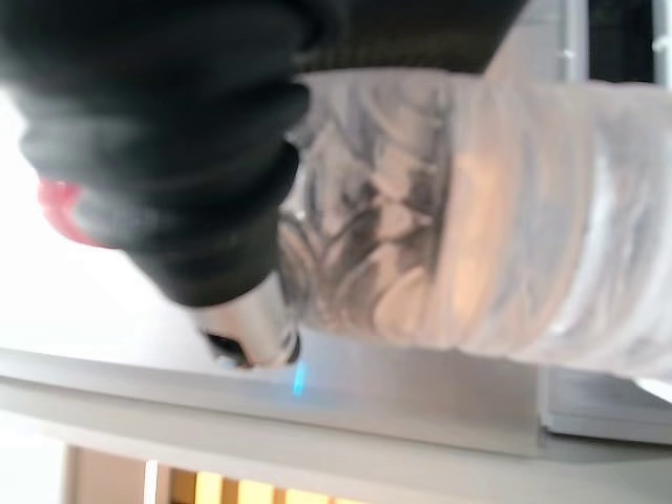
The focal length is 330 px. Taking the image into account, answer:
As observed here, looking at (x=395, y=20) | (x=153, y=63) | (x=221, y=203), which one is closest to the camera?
(x=153, y=63)

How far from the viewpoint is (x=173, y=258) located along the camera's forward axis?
0.262ft

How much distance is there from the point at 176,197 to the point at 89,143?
17 millimetres

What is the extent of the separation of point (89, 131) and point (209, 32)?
29 millimetres

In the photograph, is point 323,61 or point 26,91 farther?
point 323,61

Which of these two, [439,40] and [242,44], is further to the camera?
[439,40]

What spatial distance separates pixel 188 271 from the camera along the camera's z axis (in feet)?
0.275

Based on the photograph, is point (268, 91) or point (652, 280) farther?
point (652, 280)

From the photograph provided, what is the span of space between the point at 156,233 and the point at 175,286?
0.73 inches

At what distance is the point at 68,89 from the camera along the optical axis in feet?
0.175

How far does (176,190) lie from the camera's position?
2.61 inches

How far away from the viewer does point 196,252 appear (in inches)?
3.04

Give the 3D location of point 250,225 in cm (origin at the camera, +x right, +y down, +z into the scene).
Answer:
(-1.6, -1.0, 7.6)

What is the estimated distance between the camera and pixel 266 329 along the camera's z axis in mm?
108

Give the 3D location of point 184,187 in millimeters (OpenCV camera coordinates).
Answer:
(-27, -16, 66)

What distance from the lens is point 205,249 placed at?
0.077m

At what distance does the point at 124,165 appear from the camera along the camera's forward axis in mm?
63

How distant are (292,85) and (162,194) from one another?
0.034 meters

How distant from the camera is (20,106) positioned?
0.191 ft

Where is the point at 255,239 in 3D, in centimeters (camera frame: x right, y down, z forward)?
(-1.6, -0.7, 8.1)

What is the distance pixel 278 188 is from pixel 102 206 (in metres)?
0.040

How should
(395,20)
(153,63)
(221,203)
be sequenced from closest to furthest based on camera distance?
(153,63) < (221,203) < (395,20)
